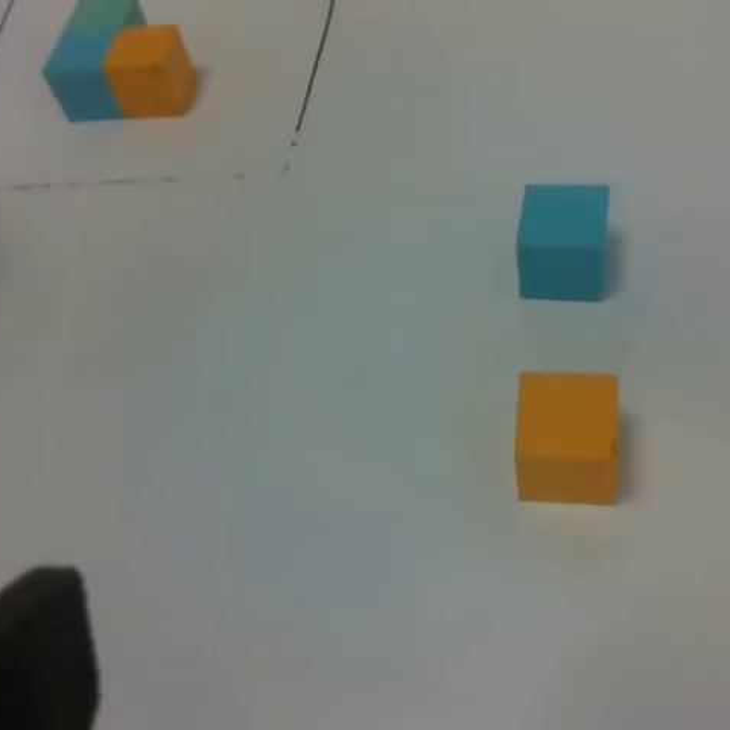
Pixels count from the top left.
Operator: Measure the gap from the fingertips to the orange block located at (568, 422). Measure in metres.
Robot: 0.246m
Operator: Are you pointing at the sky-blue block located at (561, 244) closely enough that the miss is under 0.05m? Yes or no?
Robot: No
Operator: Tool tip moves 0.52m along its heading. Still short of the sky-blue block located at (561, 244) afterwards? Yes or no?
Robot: No
